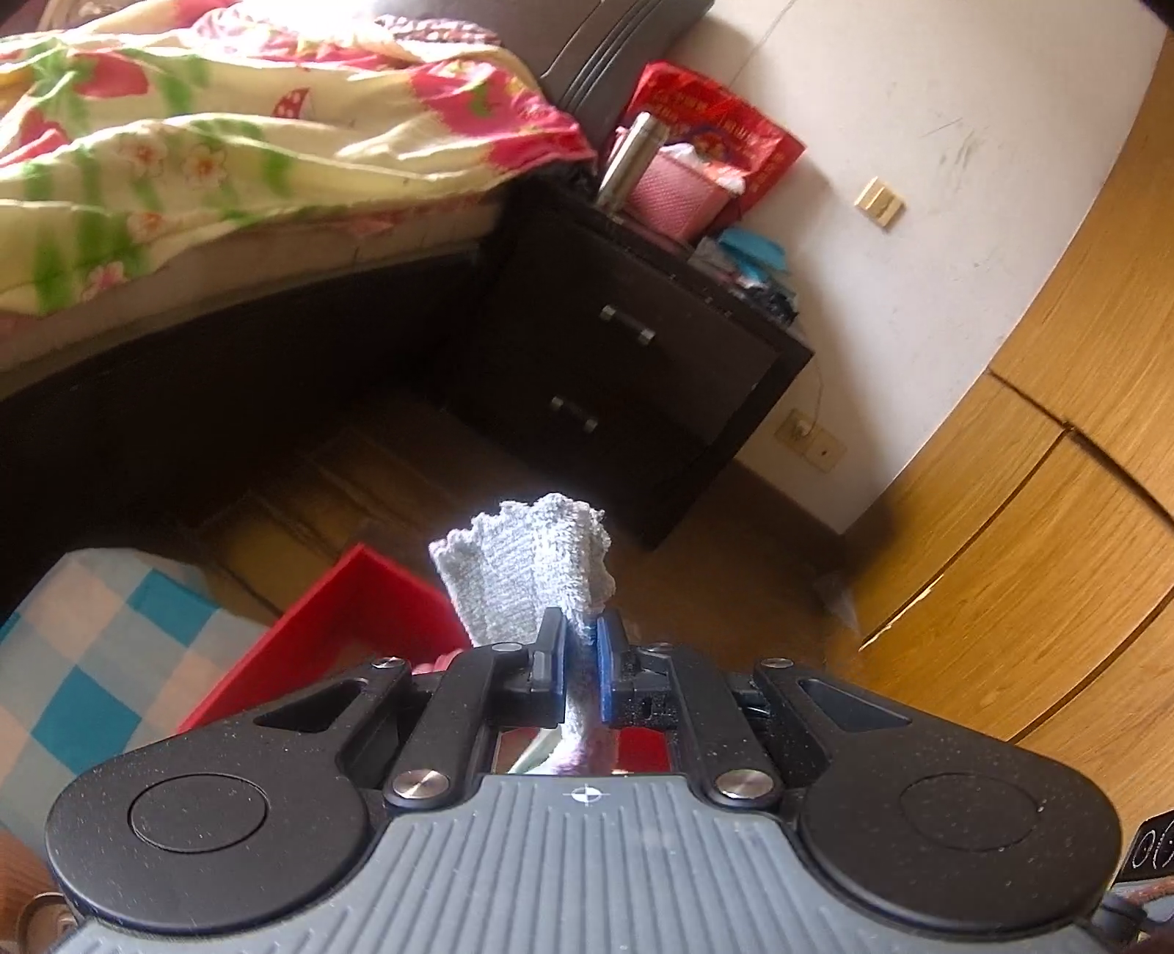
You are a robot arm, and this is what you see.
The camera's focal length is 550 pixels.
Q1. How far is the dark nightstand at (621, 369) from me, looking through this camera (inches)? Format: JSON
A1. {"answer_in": 33.9}

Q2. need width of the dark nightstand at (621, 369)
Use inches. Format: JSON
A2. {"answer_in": 19.2}

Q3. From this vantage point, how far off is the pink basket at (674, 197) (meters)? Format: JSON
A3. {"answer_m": 0.859}

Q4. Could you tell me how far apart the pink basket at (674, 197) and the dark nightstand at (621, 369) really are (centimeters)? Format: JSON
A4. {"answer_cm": 34.1}

